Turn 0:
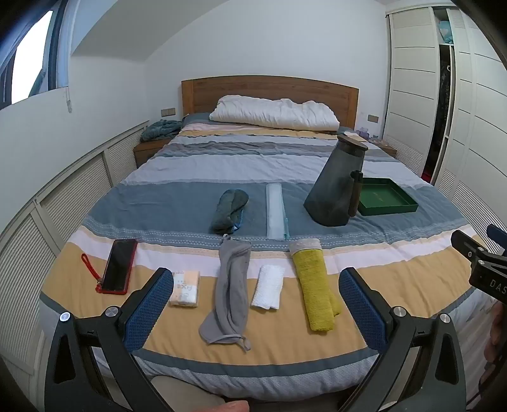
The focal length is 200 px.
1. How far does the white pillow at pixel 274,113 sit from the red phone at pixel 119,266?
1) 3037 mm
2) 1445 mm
2)
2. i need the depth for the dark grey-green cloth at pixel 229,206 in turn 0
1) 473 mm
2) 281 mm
1)
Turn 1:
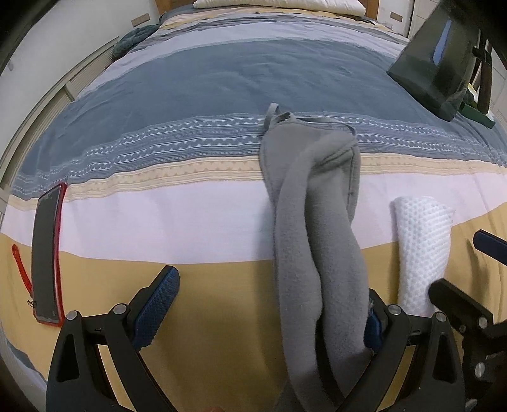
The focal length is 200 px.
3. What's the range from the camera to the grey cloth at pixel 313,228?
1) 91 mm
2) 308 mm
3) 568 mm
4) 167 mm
1)
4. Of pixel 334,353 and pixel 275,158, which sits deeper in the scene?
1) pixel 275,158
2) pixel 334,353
1)
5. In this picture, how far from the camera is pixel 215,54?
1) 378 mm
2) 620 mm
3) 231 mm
3)
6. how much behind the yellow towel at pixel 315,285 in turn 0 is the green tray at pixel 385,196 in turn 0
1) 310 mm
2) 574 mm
1)
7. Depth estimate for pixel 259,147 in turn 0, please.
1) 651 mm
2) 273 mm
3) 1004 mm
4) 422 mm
3)
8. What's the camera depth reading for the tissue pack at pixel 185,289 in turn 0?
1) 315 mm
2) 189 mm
1)
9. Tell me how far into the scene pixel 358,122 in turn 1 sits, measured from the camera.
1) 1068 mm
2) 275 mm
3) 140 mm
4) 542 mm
3)
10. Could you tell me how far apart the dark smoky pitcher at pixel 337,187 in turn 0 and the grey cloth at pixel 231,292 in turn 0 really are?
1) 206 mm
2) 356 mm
2)
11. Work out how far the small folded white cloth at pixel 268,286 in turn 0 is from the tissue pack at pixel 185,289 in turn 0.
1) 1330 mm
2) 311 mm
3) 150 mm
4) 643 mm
3)
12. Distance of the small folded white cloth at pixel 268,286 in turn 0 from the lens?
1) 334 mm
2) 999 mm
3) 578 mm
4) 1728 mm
1)
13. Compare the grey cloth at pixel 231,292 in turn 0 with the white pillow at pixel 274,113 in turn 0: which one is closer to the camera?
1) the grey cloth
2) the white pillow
1)
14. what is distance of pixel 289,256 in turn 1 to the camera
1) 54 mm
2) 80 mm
2)
